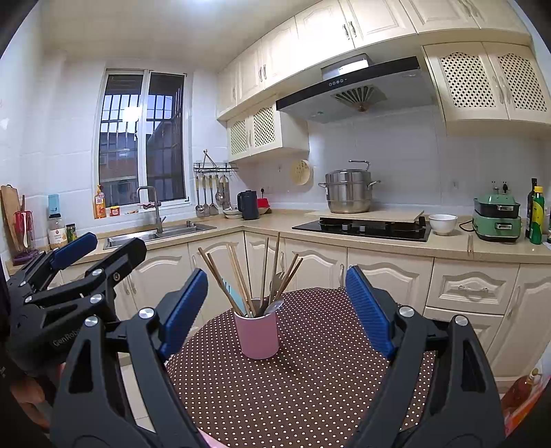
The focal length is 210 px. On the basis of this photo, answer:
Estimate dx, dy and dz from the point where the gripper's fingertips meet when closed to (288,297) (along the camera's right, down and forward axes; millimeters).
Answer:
(33, 223, 482)

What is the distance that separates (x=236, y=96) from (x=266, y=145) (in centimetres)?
54.8

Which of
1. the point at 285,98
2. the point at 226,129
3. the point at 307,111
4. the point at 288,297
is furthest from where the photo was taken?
the point at 226,129

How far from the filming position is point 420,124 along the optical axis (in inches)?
39.59

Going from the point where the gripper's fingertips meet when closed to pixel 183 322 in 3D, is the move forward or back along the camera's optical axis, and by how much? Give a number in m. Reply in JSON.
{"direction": "back", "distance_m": 0.053}

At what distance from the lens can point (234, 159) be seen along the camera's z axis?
192.3cm

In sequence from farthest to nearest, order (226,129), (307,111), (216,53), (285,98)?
(226,129)
(216,53)
(307,111)
(285,98)

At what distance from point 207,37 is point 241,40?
0.951 ft

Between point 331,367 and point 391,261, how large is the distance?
0.595m

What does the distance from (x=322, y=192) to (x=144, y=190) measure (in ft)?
4.787

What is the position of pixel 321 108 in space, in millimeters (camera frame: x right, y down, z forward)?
(289, -675, 1237)

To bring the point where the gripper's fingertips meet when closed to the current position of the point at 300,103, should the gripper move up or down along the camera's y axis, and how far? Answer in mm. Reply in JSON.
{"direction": "up", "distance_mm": 675}

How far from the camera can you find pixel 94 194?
3.918 ft

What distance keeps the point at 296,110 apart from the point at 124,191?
1.485m

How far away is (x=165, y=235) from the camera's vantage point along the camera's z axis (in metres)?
1.320

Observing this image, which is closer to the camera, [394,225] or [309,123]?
[394,225]

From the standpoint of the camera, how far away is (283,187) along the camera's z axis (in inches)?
76.86

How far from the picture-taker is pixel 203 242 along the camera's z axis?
1.285 meters

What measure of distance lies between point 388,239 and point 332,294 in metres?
0.418

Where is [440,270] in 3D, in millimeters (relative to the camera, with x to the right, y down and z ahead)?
(621, 219, 611)

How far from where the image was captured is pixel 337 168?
152.1 cm

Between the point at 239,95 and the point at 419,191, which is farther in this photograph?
the point at 239,95

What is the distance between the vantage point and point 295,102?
1108 millimetres

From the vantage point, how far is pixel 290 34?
1.096m

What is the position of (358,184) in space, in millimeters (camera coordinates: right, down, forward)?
(441, -150, 1090)

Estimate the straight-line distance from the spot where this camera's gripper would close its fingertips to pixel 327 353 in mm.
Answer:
349

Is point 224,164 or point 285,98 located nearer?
point 285,98
